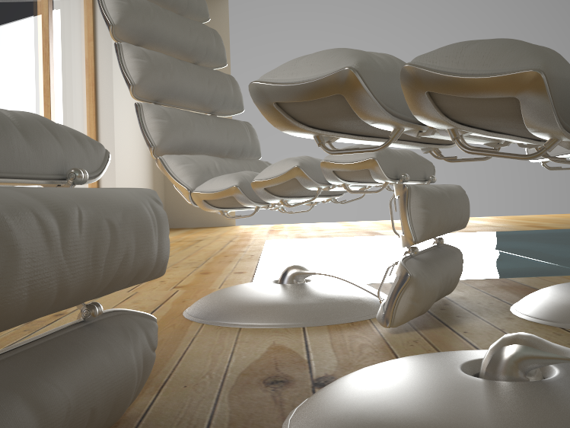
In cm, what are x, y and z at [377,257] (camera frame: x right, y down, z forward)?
(41, 19, 300)

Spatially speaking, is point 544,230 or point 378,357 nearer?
point 378,357

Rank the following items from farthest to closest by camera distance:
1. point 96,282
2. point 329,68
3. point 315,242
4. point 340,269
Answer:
point 315,242 > point 340,269 > point 96,282 > point 329,68

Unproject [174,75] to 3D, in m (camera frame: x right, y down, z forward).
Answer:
(-0.28, -0.35, 1.71)

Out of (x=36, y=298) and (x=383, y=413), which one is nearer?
(x=36, y=298)

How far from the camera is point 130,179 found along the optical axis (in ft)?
18.2

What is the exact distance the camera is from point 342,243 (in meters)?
3.99

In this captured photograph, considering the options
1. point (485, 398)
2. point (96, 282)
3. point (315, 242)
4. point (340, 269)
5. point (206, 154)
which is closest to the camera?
point (96, 282)

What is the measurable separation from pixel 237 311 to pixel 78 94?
354 cm

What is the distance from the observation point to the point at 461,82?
0.54m

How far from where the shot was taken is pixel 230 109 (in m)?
2.03

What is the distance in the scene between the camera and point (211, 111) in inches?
77.8

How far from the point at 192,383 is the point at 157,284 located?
1.31m

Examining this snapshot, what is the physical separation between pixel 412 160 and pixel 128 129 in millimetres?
4250

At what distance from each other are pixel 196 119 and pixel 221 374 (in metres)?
0.80

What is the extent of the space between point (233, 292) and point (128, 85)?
0.56 m

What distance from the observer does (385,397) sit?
30.3 inches

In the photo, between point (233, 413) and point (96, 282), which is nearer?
point (96, 282)

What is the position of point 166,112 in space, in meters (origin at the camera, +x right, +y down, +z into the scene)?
(-0.29, -0.25, 1.62)

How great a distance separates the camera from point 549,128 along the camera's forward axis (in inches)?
21.9

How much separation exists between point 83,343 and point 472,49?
51 centimetres

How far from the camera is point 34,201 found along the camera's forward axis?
0.59m

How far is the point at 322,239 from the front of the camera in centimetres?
440
